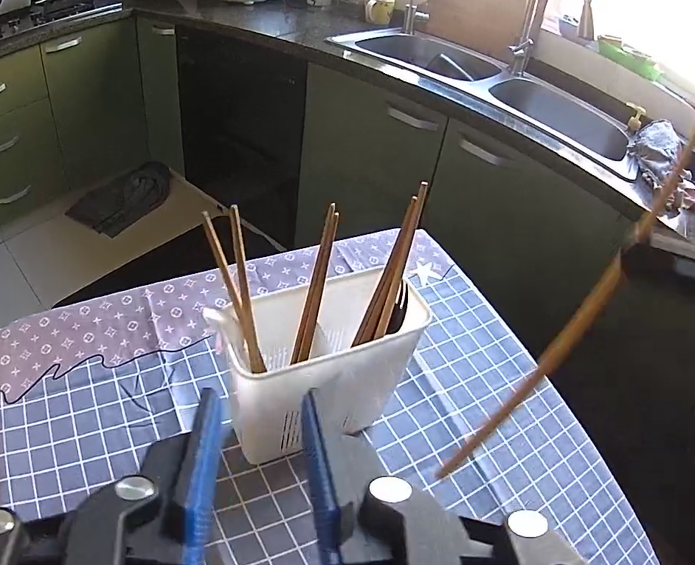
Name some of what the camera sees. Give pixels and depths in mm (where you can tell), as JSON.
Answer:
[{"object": "double sink", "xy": [544, 104], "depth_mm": 1101}, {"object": "checked tablecloth", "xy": [86, 444], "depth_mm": 356}, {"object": "dark mat", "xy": [124, 193], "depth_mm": 1749}, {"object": "white slotted utensil holder", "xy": [322, 369], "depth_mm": 292}, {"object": "chopstick", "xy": [559, 348]}]

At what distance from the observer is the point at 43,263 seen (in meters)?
1.427

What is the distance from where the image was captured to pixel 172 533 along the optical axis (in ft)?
0.225

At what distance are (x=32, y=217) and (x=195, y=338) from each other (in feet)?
5.186

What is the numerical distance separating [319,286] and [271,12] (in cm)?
134.4

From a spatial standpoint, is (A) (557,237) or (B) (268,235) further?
(B) (268,235)

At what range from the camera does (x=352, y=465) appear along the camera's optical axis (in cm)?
9.0

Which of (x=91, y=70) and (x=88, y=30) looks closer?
(x=88, y=30)

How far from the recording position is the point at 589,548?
358 mm

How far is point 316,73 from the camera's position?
106.1 cm

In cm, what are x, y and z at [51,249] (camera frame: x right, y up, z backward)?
(-113.5, 13.8, -148.5)

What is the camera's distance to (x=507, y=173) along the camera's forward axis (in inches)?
34.61

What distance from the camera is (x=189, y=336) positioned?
468 mm

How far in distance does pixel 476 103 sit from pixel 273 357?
0.768 meters

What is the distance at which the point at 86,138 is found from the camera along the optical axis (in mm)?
1539

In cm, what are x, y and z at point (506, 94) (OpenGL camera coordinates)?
(42.6, 47.2, -105.0)

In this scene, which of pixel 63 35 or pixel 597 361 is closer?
pixel 597 361

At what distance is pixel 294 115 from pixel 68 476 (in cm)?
107.9
